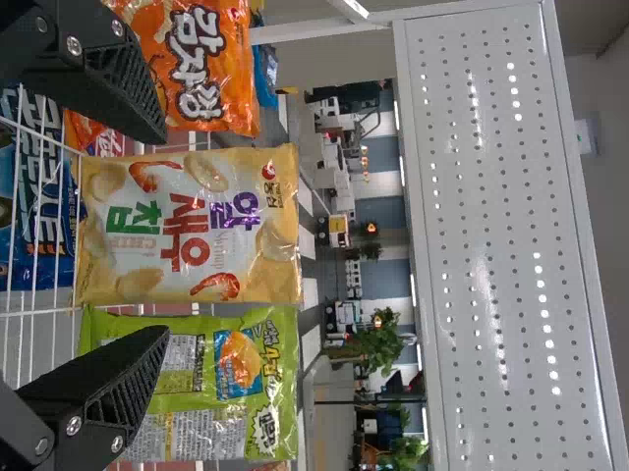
Query: I'm curious how wide the yellow bag at (182, 226) is. Report lengths in millimetres.
Result: 221
